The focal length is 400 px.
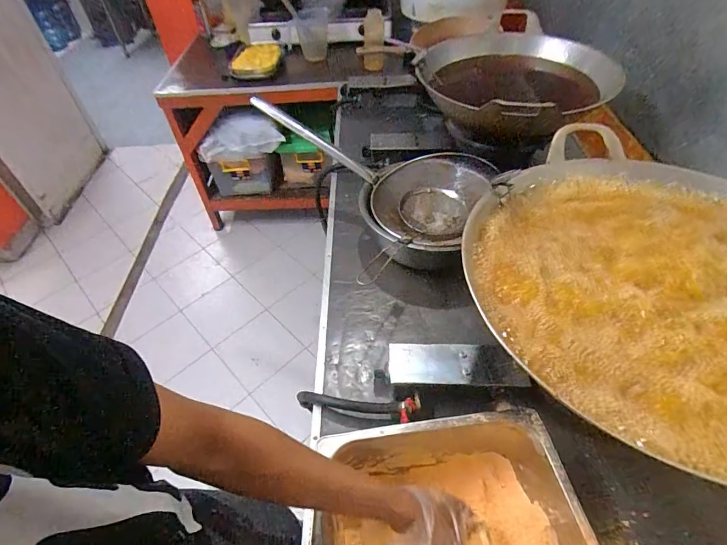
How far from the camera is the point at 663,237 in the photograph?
64.2cm

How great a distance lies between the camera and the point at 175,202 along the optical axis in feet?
7.441

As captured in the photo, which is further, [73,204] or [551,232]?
[73,204]

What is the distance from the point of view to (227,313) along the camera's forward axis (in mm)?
1899

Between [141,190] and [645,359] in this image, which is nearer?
[645,359]

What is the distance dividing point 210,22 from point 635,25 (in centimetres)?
177.1

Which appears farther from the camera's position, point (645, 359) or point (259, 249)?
point (259, 249)

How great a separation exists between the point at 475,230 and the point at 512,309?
15.6cm

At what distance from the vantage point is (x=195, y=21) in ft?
6.537

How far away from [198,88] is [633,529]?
1.835 meters

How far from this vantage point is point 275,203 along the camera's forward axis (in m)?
2.158

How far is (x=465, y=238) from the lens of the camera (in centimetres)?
64.5

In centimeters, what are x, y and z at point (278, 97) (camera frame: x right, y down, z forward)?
(-36.1, -73.5, 165.3)

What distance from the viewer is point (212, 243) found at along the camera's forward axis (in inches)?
84.85

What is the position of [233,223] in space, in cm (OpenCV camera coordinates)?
(-73.9, -27.7, 222.8)

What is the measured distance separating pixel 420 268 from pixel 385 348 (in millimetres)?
200

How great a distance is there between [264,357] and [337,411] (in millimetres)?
1066

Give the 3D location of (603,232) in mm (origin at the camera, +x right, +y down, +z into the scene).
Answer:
(383, -64, 654)

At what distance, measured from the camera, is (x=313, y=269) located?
205.4 centimetres

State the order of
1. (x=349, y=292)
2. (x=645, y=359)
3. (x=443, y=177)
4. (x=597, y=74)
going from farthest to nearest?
1. (x=597, y=74)
2. (x=443, y=177)
3. (x=349, y=292)
4. (x=645, y=359)

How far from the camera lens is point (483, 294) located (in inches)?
23.07

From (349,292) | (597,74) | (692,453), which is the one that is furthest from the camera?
(597,74)

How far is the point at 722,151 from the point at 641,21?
57.6 cm
